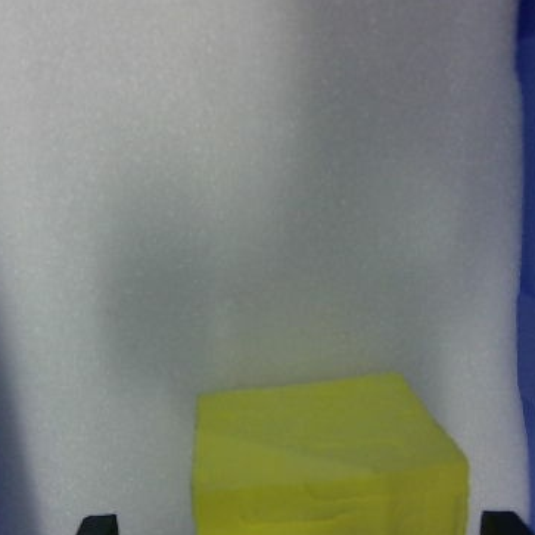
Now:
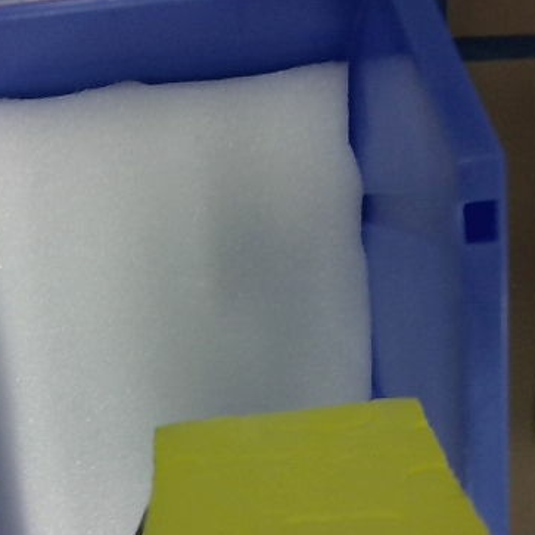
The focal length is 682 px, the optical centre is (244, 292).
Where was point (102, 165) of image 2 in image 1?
out of view
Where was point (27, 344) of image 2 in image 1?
[28, 220]
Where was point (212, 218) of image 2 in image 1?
[298, 29]
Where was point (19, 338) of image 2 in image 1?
[17, 212]
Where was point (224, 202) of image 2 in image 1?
[316, 3]
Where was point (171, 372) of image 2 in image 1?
[235, 260]
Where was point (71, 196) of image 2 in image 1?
out of view
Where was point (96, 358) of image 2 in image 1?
[128, 241]
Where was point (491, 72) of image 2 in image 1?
out of view
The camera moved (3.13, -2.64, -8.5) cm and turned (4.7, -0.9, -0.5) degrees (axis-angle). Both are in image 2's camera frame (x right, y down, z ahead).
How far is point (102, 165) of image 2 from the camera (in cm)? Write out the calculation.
In image 1: out of view, so can't triangulate
Depth ≈ 27.2 cm
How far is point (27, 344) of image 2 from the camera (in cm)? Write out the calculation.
In image 1: (28, 220)
Lens distortion: small
Corrected for the turn = (28, 220) rotated by (-4.7, 0.9, 0.5) degrees = (41, 275)
Parallax in y = 275 − 344 = -69 px
Pixels from centre = 275 − 292 = -17 px
Depth = (focal length × move down − pixels from centre × move ahead) ÷ parallax = (682 × (-2.64) − (-17) × (-8.5)) ÷ (-69) = (-1800.48 − 144.5) ÷ (-69) = -1944.98 ÷ (-69) = 28.2 cm
